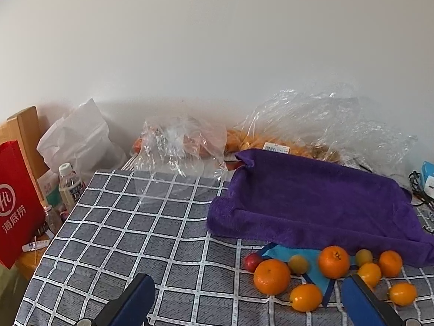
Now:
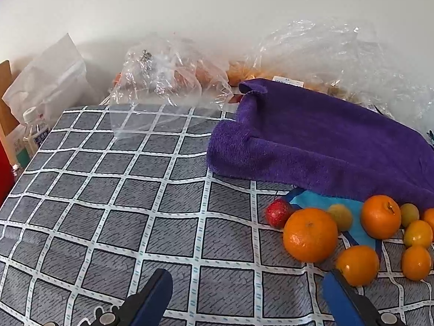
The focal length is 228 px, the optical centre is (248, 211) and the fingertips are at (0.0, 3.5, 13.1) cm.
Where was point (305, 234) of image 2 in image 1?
[266, 277]
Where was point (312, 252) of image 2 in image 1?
[271, 288]
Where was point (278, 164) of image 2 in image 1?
[256, 227]
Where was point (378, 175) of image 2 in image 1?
[333, 230]
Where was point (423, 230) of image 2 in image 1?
[370, 270]
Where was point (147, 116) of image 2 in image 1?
[164, 185]
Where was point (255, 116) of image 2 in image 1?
[244, 186]
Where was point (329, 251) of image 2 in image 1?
[284, 288]
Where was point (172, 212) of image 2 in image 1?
[183, 260]
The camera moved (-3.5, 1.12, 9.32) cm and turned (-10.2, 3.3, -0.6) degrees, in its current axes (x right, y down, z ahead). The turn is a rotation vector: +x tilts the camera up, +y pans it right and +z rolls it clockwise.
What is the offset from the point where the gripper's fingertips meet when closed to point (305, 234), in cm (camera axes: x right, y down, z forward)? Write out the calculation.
Match in image 1: (266, 277)
Lens distortion: small
Without the rotation = (266, 277) rotated by (10.2, -3.3, 0.6) degrees = (252, 235)
Shift in x = 252 - 305 = -53 px
Pixels from centre = 252 - 248 = 4 px
Depth = (focal length · move right - pixels from centre · move ahead) / shift = (228 · (-3.5) - 4 · 9.32) / (-53) = (-798 - 37.28) / (-53) = -835.28 / (-53) = 15.8 cm
Right of the camera = (x - centre x) · depth / focal length = (305 - 248) · 15.8 / 228 = 4.0 cm
Down from the camera = (y - centre y) · depth / focal length = (234 - 211) · 15.8 / 228 = 1.6 cm
From the fingertips = (right, down, depth) - fingertips = (4.0, 1.6, 15.8) - (0.0, 3.5, 13.1) = (4.0, -1.9, 2.7) cm
Would the fingertips close on that exact spot? no
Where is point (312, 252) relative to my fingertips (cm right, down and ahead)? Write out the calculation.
Match in image 1: (271, 288)
Lens distortion: small
Without the rotation = (271, 288) rotated by (10.2, -3.3, 0.6) degrees = (257, 245)
Shift in x = 257 - 312 = -55 px
Pixels from centre = 257 - 248 = 9 px
Depth = (focal length · move right - pixels from centre · move ahead) / shift = (228 · (-3.5) - 9 · 9.32) / (-55) = (-798 - 83.88) / (-55) = -881.88 / (-55) = 16.0 cm
Right of the camera = (x - centre x) · depth / focal length = (312 - 248) · 16.0 / 228 = 4.5 cm
Down from the camera = (y - centre y) · depth / focal length = (252 - 211) · 16.0 / 228 = 2.9 cm
From the fingertips = (right, down, depth) - fingertips = (4.5, 2.9, 16.0) - (0.0, 3.5, 13.1) = (4.5, -0.6, 2.9) cm
Would the fingertips close on that exact spot? no
